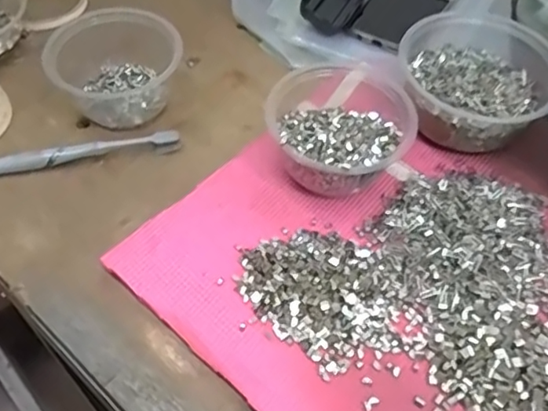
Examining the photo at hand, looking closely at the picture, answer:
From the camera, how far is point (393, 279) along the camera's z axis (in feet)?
1.37

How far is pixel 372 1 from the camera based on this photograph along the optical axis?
618 mm

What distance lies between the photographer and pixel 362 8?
0.61 metres

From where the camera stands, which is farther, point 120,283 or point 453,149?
point 453,149

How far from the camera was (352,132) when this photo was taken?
1.473ft

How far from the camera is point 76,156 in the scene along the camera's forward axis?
488 millimetres

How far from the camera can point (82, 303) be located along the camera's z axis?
0.42 m

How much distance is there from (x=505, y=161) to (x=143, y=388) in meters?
0.35

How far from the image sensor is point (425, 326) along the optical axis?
403mm

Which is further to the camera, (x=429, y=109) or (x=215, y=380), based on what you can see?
(x=429, y=109)

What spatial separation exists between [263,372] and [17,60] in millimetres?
402

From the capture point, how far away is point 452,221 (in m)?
0.44

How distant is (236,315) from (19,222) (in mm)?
194

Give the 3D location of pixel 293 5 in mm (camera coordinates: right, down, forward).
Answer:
(21, -217, 620)

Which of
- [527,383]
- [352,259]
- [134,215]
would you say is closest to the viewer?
[527,383]

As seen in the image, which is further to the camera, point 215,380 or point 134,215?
point 134,215

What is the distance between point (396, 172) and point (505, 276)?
0.397 feet

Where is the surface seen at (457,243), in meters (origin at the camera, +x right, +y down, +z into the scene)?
(0.140, 0.029, 0.435)

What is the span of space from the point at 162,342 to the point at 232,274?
6.9 centimetres

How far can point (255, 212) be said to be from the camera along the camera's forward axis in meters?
0.46

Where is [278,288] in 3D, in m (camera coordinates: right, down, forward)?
(0.003, 0.059, 0.408)

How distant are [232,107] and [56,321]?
244 mm

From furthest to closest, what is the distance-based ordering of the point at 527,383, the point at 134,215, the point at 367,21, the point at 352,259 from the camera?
the point at 367,21 → the point at 134,215 → the point at 352,259 → the point at 527,383
